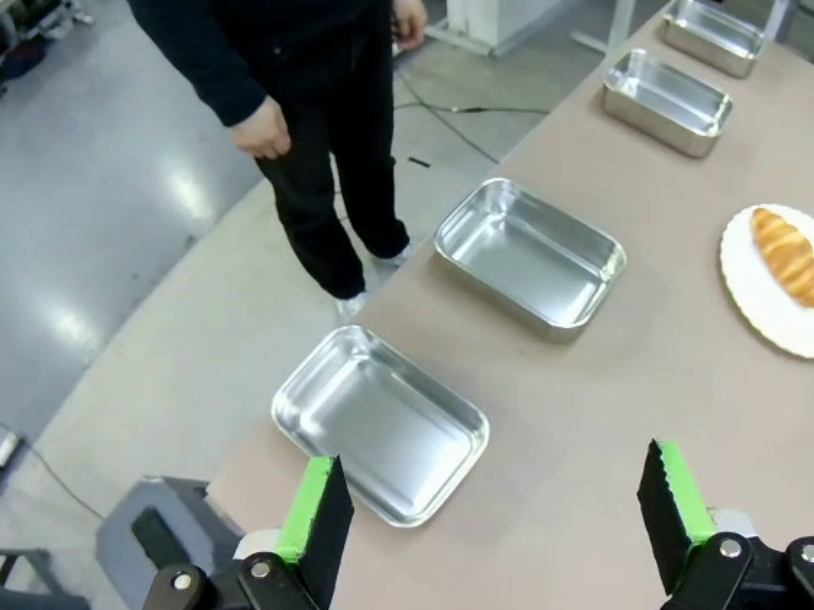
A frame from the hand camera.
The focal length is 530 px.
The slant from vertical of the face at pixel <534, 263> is 89°.
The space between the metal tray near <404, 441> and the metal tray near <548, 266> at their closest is 3.9 inches.
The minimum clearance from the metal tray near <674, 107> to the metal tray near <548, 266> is 8.6 inches.
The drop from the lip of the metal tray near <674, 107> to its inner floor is 2.0 inches.
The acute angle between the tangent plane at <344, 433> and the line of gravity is 89°.
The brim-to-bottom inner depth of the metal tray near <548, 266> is 2.0 inches.
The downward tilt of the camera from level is 61°.
